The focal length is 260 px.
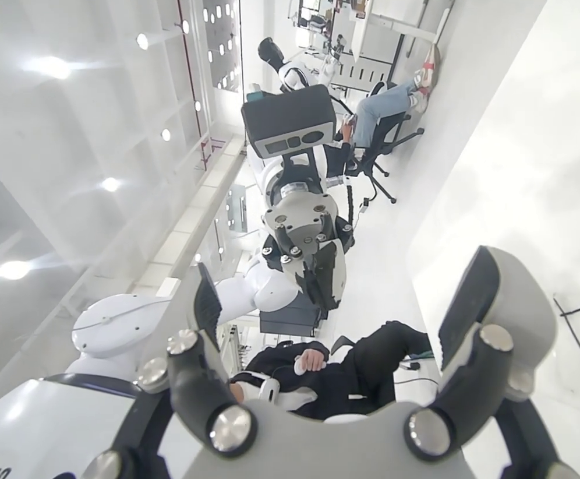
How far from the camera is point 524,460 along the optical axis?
0.176ft

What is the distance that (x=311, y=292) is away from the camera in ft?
0.665

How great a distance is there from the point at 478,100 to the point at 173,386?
1.895 m

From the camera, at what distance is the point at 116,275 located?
196.87 inches

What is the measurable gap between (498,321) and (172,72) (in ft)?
21.843

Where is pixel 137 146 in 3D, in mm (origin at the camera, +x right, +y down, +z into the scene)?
(-2546, -1588, 5043)

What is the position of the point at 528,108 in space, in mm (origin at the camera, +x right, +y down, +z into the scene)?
(306, -168, 289)

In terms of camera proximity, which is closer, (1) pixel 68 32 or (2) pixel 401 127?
(2) pixel 401 127

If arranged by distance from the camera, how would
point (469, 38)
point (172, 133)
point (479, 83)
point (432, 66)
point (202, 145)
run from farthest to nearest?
point (202, 145)
point (172, 133)
point (432, 66)
point (469, 38)
point (479, 83)

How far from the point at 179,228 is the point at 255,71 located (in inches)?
151.53

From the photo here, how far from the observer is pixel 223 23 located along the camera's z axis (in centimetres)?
580.0

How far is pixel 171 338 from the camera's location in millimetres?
90

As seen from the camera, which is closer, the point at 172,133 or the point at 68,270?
the point at 68,270

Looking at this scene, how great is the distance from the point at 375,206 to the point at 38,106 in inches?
173.91

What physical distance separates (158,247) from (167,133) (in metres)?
2.193

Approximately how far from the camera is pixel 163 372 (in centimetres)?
8.1

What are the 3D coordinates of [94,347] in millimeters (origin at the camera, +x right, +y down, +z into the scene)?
(-306, 176, 475)

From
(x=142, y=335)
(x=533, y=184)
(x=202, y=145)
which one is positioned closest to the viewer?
(x=533, y=184)

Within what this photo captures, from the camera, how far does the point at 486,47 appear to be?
1350 millimetres

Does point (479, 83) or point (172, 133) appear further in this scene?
point (172, 133)

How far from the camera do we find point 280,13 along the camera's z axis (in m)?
5.590

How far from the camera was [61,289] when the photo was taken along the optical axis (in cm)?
449.9

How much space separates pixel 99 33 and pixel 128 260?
3.427 m
